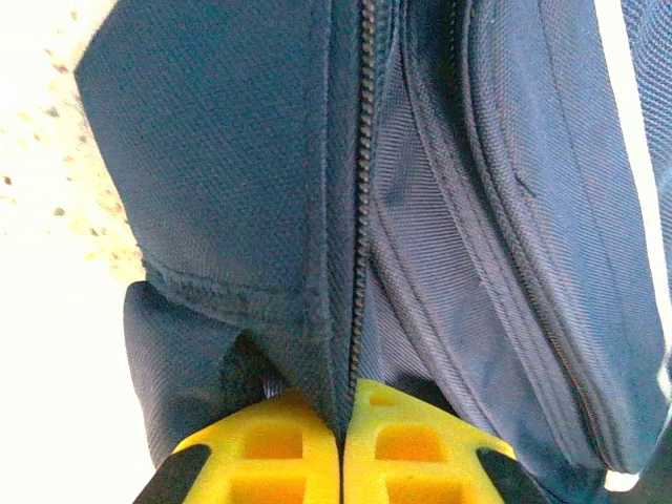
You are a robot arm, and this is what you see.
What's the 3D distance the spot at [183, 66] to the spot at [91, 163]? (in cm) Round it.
About 6 cm, straight-line.
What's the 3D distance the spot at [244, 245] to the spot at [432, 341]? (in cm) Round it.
About 8 cm, straight-line.
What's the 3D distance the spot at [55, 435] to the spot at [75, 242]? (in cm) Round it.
About 6 cm, straight-line.
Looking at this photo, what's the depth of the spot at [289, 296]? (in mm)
The camera is 67 mm from the spot at [289, 296].
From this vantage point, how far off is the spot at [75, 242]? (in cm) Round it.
Its depth is about 11 cm.
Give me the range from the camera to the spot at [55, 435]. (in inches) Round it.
Around 5 in.
